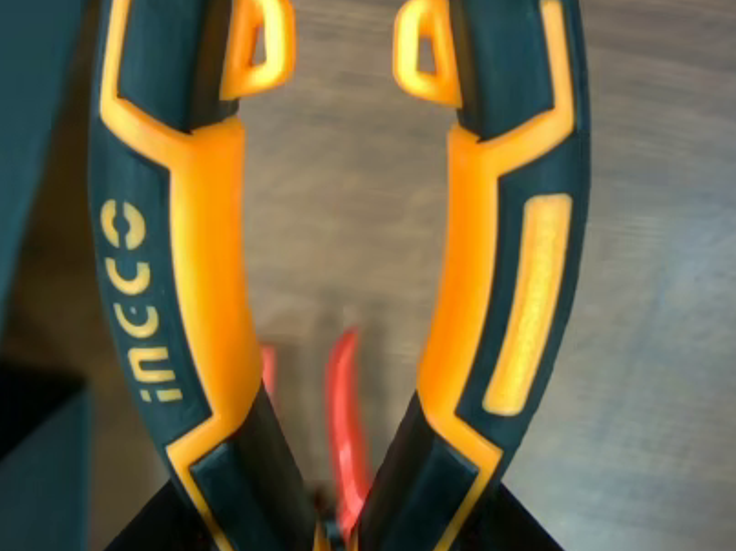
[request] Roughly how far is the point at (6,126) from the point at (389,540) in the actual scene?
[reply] 16.6 centimeters
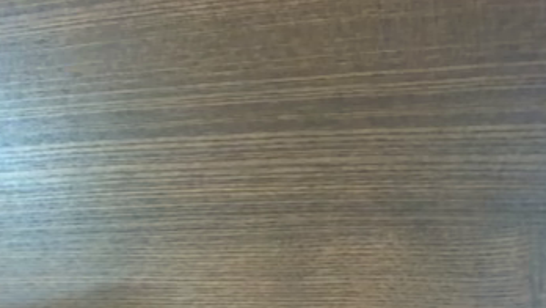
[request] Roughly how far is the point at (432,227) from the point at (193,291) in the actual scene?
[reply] 11.4 centimeters
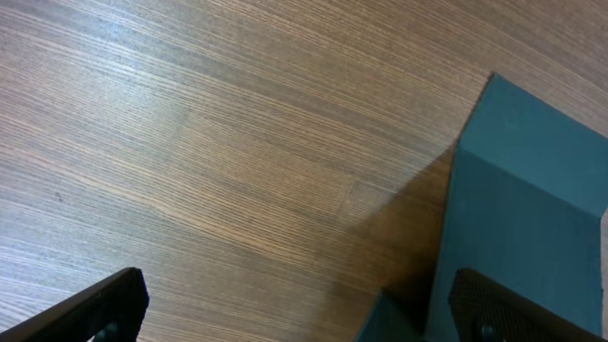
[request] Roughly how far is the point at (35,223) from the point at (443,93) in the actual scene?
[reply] 38.8 centimeters
